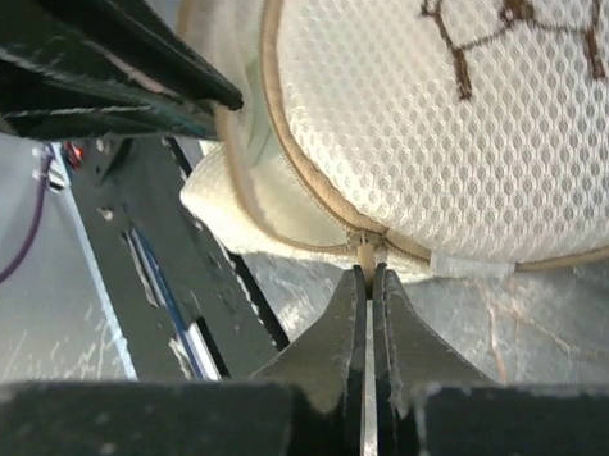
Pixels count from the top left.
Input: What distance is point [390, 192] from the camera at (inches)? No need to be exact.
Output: 6 in, roughly.
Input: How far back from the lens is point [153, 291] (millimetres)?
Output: That's 375 mm.
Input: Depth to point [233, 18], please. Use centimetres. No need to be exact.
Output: About 23 cm.
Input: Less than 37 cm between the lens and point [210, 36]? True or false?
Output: true
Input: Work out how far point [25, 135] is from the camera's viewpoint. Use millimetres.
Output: Roughly 228 mm from the viewpoint.
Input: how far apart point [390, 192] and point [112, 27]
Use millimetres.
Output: That's roughly 114 mm.
